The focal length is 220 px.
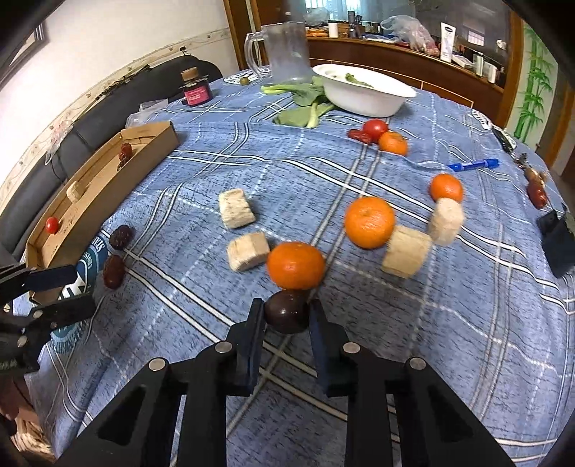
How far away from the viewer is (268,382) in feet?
0.354

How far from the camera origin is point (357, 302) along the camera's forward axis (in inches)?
5.03

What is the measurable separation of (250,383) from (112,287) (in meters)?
0.158

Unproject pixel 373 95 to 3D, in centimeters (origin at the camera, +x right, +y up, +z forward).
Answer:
(10.9, 18.5, 20.5)

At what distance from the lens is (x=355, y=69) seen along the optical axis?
0.875 feet

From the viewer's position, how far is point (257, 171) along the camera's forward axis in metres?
0.186

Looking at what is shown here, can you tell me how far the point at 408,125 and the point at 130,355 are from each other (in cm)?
39.5

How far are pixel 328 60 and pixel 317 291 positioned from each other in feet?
3.277

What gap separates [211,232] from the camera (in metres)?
0.173

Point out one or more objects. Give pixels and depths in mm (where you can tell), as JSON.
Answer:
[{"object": "blue pen", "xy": [474, 165]}, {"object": "orange", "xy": [295, 266], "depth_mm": 119}, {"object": "dark round fruit", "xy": [287, 320], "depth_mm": 107}]

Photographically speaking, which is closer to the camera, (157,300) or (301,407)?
(301,407)

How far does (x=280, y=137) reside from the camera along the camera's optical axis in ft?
0.756

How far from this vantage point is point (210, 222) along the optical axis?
178 millimetres

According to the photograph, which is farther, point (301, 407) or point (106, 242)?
point (106, 242)

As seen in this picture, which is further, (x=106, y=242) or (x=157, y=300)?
(x=106, y=242)

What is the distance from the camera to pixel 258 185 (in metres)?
0.189

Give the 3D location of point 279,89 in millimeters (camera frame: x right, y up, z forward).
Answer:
(-9, 290, 330)

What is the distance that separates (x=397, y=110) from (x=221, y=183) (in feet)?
0.844
